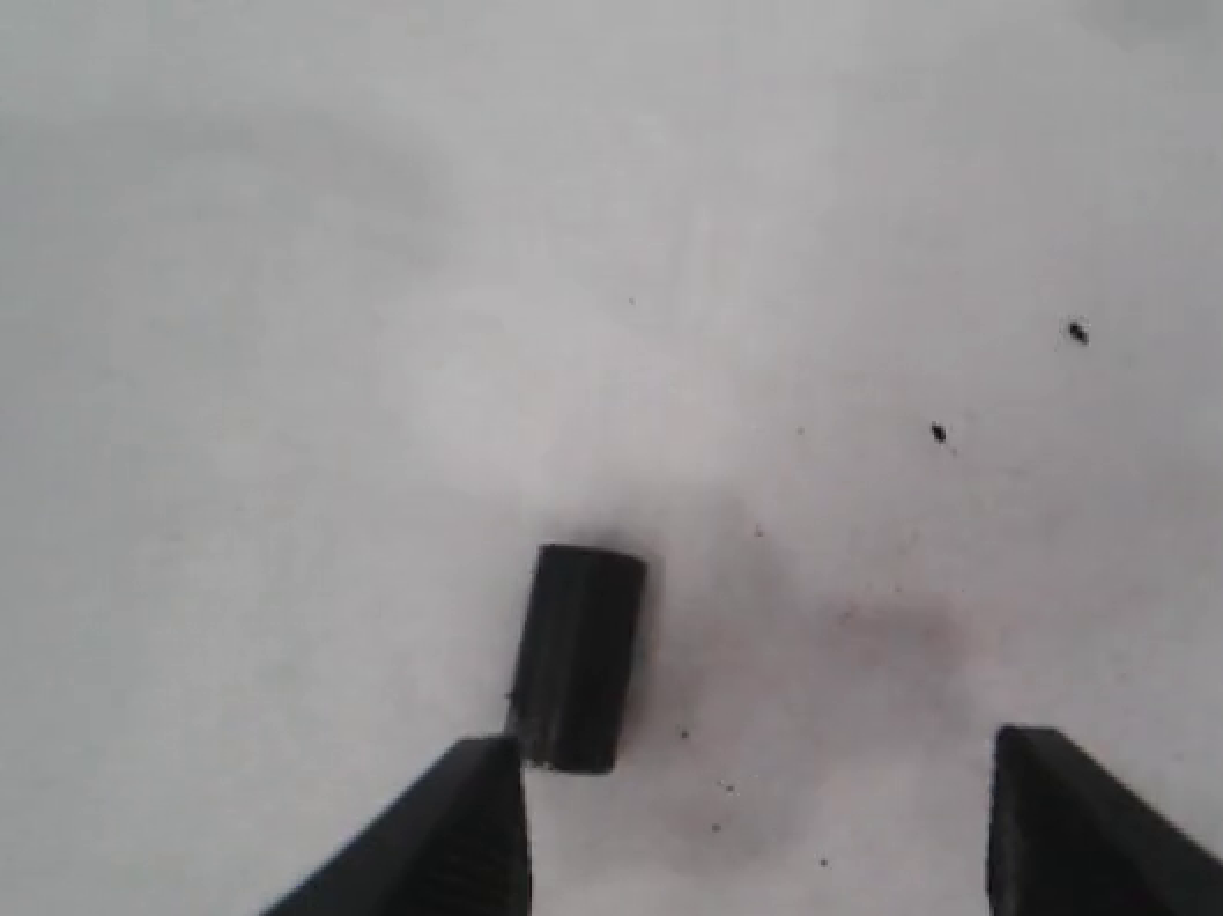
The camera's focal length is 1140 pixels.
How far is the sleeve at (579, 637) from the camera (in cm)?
16.6
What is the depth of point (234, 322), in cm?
19.1
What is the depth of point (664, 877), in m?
0.180
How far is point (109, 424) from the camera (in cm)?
18.7
